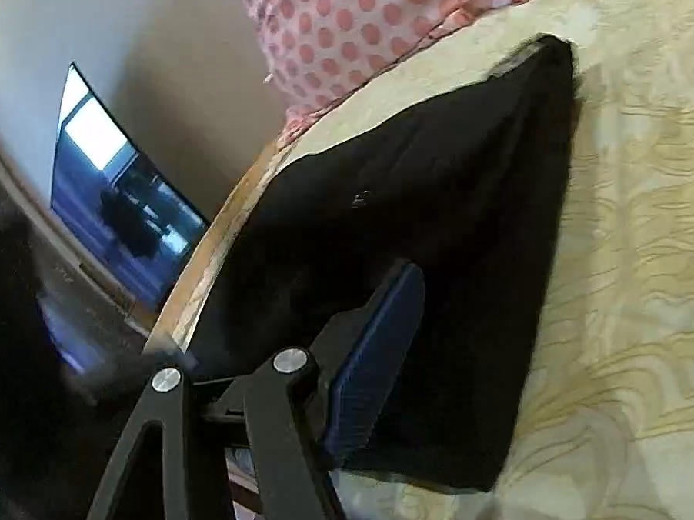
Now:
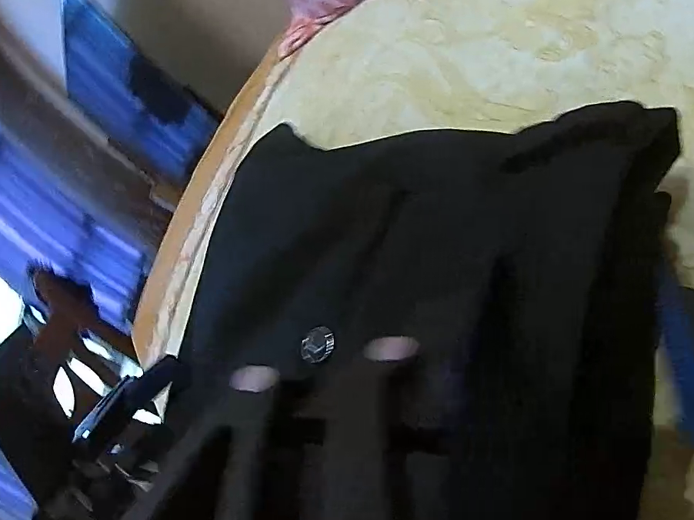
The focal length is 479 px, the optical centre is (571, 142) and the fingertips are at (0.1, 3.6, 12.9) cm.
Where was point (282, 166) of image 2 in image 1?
[293, 173]
